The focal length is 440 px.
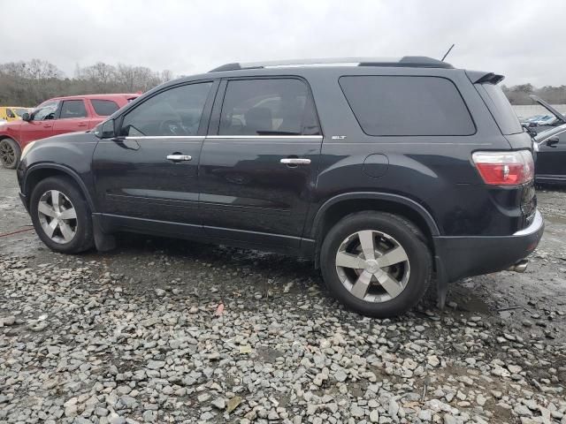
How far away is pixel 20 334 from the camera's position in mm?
2953

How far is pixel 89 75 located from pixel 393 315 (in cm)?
7241

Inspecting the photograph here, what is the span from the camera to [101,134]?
412 cm

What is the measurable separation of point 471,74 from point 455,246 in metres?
1.19

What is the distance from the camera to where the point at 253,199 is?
135 inches

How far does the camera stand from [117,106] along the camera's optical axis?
9.39 meters

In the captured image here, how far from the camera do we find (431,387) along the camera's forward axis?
8.05 ft

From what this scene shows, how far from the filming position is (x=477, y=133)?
2852mm

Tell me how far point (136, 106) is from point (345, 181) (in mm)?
2147

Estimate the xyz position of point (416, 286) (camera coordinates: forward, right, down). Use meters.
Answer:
(3.01, 0.91, 0.51)

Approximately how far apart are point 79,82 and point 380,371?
63.3 metres

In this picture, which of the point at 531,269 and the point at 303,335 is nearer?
the point at 303,335

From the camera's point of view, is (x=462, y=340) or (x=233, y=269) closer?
(x=462, y=340)

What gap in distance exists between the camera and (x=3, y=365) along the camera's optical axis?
2602mm

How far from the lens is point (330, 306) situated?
3.39m

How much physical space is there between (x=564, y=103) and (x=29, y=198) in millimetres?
44061

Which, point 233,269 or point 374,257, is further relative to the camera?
point 233,269

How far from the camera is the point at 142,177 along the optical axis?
389 cm

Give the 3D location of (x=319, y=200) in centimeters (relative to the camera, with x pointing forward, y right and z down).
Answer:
(320, 27, -8)

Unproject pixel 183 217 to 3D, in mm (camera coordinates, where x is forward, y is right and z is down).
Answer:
(3809, -864, 50)

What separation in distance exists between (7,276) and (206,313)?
1971 mm
